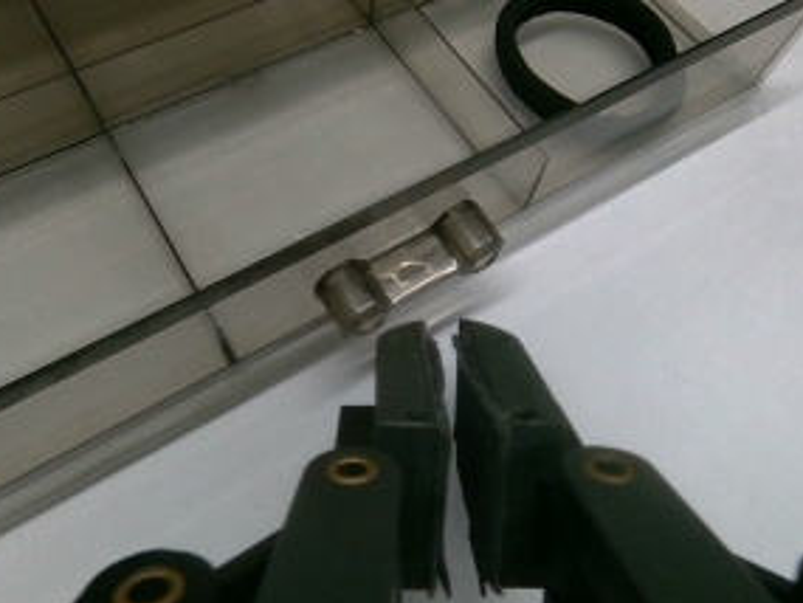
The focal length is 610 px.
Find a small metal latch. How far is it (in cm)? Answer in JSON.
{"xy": [455, 246], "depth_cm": 11.3}
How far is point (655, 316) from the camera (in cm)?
12.9
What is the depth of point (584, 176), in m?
0.141
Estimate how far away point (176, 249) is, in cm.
13.2
